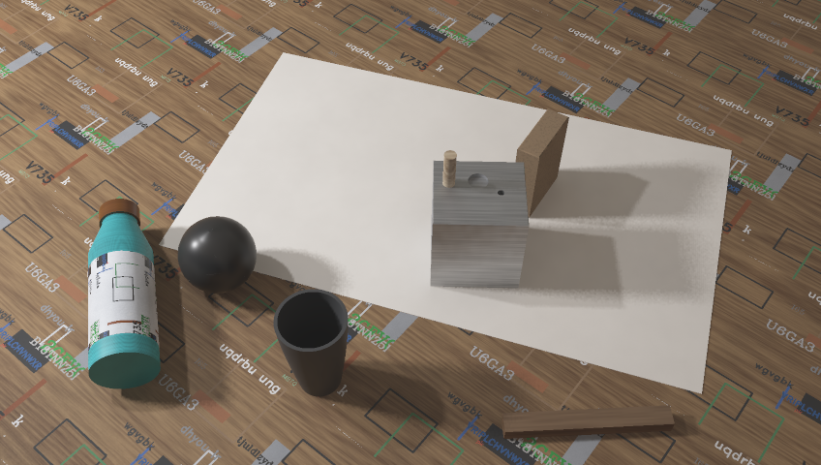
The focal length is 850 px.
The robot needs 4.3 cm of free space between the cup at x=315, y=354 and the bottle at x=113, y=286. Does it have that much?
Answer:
yep
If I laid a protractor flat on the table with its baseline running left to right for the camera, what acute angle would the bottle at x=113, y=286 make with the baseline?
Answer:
~76°
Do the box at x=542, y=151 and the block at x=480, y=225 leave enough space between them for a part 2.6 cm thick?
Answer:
nope
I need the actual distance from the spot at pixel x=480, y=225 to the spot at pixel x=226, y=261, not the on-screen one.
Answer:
~18.1 cm
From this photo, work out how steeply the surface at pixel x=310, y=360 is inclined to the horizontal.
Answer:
~85°
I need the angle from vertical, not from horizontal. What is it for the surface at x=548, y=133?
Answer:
~89°
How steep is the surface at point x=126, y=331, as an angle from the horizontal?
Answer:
~18°
